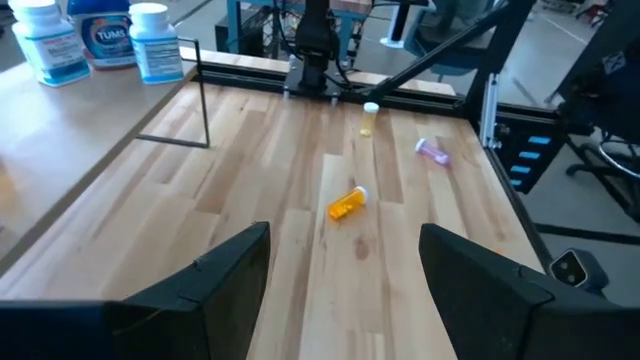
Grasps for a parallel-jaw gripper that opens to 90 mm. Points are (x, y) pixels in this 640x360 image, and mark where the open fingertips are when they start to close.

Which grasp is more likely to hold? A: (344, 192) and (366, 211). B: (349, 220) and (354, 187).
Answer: A

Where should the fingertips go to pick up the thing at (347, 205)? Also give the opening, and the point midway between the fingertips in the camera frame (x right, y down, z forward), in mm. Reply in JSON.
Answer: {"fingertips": [[332, 192], [373, 214]], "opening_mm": 71, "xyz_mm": [45, 31, 485]}

